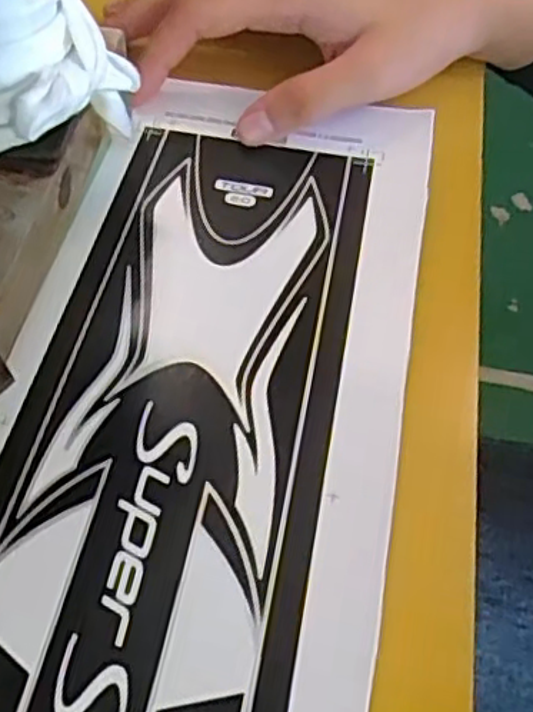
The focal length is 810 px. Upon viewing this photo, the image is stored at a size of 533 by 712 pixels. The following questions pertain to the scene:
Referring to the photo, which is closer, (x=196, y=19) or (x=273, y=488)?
(x=273, y=488)

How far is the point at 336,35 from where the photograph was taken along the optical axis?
0.305m

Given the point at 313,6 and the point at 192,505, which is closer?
the point at 192,505

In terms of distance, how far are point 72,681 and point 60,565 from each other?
0.093 feet

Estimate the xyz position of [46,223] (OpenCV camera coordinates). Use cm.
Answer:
(-6.8, -4.1, 24.3)

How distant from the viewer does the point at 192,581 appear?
0.229 m

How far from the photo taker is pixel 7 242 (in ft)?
0.763

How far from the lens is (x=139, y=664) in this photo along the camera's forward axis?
219 millimetres

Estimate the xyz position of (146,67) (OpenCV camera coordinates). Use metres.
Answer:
(-0.048, -0.116, 0.312)

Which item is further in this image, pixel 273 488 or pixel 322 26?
pixel 322 26

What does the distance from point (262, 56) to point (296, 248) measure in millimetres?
92

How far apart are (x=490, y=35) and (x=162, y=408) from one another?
20.0cm

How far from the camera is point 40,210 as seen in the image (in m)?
0.243

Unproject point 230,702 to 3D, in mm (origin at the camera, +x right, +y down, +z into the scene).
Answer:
(-9, 83, 215)

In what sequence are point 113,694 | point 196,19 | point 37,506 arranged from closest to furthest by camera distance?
point 113,694, point 37,506, point 196,19

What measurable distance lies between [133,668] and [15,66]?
16.5cm

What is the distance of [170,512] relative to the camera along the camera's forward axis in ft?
0.780

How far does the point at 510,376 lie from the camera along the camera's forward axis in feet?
3.928

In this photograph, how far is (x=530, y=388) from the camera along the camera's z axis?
1.195 meters

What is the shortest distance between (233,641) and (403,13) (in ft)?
0.738

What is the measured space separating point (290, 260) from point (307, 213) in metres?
0.022

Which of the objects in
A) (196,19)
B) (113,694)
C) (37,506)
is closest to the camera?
(113,694)

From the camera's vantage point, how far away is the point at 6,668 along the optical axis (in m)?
0.216
